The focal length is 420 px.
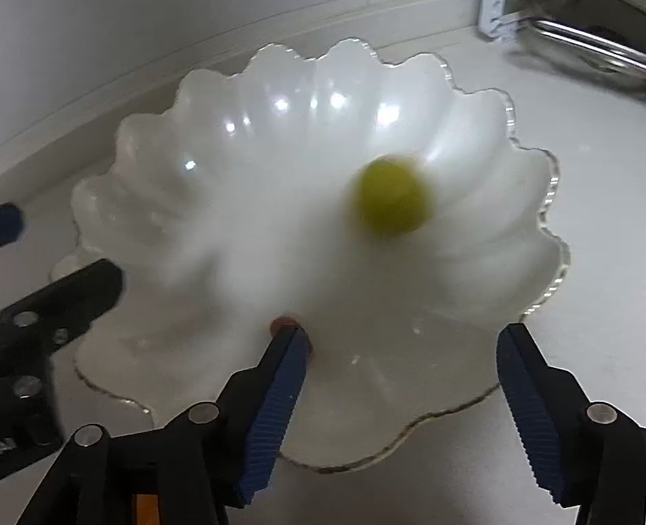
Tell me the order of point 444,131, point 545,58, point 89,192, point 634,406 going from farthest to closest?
point 545,58, point 444,131, point 89,192, point 634,406

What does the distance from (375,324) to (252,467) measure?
0.155 metres

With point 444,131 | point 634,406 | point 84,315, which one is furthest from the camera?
point 444,131

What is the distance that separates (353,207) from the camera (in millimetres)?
271

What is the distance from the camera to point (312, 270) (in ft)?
0.829

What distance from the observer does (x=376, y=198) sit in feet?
0.803

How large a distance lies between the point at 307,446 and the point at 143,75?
335 mm

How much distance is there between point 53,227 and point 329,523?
318 mm

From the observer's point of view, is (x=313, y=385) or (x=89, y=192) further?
(x=89, y=192)

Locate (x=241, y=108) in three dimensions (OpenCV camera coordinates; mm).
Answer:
(-63, -111, 290)

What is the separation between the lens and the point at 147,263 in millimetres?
254

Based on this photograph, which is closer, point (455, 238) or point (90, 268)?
point (90, 268)

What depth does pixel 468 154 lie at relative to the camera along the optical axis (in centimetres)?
24.6

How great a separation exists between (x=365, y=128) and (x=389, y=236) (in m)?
0.088

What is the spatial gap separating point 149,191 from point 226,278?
0.083 m

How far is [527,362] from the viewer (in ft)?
0.278

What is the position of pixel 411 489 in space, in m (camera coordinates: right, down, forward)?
(0.038, 0.114, 0.183)

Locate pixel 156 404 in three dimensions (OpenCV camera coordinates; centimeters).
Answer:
(-7.7, 6.4, 17.0)

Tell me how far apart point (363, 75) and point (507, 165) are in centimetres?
12.8

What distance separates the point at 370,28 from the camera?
1.238 ft

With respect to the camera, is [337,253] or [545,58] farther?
[545,58]

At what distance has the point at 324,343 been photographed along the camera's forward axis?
0.733ft

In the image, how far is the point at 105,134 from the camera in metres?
0.344
